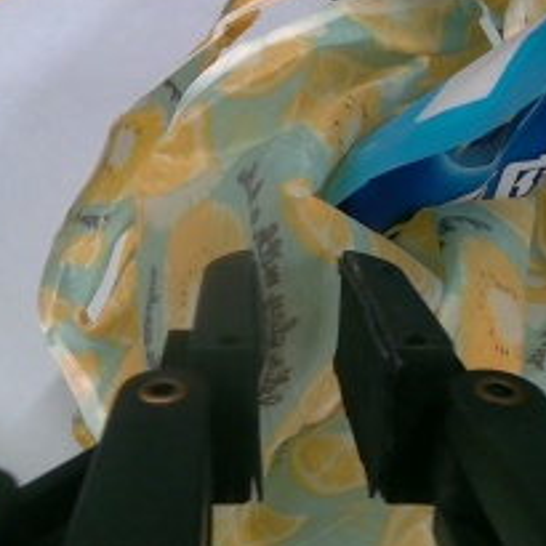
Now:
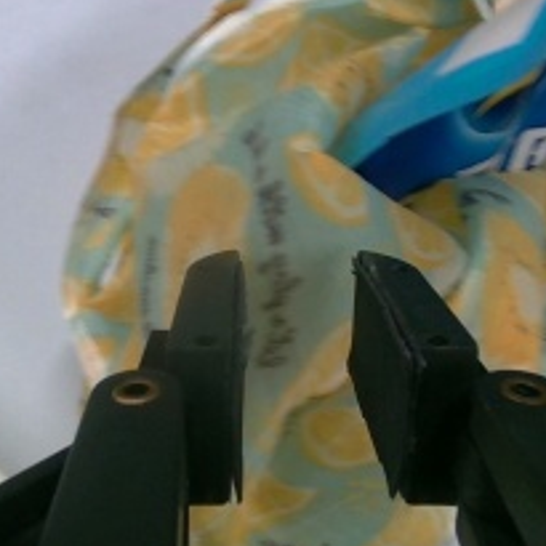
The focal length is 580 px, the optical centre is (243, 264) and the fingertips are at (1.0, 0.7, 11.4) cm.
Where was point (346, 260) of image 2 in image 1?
[333, 288]
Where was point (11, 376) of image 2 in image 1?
[9, 393]
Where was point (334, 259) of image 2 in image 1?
[326, 299]
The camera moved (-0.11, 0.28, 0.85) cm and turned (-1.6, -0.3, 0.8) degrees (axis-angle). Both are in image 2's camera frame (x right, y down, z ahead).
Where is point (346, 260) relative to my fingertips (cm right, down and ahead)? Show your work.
In image 1: (333, 288)
Lens distortion: small, but the shift is too small to rely on once the turn is undone
Depth ≈ 11.4 cm
Right of the camera = (x − centre x) × depth / focal length = (346 − 243) × 11.4 / 580 = 2.0 cm
Down from the camera = (y − centre y) × depth / focal length = (260 − 264) × 11.4 / 580 = -0.1 cm
Offset = (right, down, depth) − fingertips = (2.0, -0.1, 11.4) − (1.0, 0.7, 11.4) = (1.0, -0.8, 0.0) cm
Is that point where the fingertips would close? yes
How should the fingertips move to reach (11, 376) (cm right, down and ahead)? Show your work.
In image 1: (9, 393)
Lens distortion: small
With the camera's turn undone = (9, 393) rotated by (1.6, 0.3, -0.8) degrees = (16, 379)
Parallax in x = 16 − 11 = 5 px, too small to triangulate
Depth ≈ 27.3 cm
Right of the camera = (x − centre x) × depth / focal length = (11 − 243) × 27.3 / 580 = -10.9 cm
Down from the camera = (y − centre y) × depth / focal length = (376 − 264) × 27.3 / 580 = 5.3 cm
Offset = (right, down, depth) − fingertips = (-10.9, 5.3, 27.3) − (1.0, 0.7, 11.4) = (-11.9, 4.6, 15.9) cm
Is that point where the fingertips would close? no
